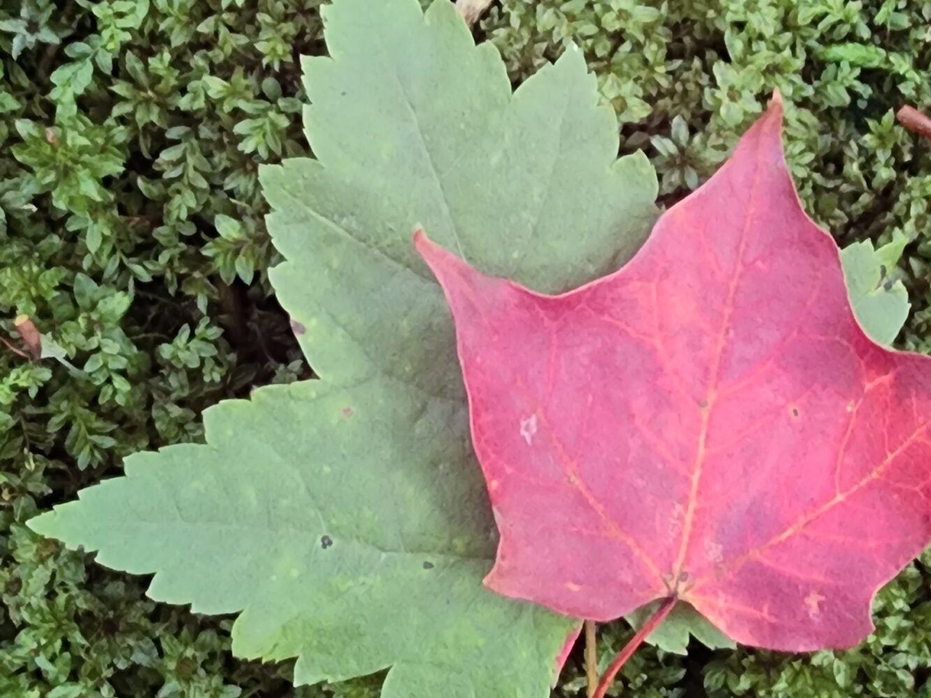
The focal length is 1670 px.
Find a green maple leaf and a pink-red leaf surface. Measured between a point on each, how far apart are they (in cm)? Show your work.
Green maple leaf: pixel (390, 390), depth ≈ 19.0 cm
Pink-red leaf surface: pixel (709, 423), depth ≈ 18.3 cm
Offset in the image plane ≈ 3.6 cm
Depth offset = 19.0 − 18.3 = 0.7 cm
Total distance = √(offset in the image plane² + depth offset²) = √(3.6² + 0.7²) = 3.7 cm
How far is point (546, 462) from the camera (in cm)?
18.1
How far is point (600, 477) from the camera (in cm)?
18.3
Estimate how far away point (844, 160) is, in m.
0.214
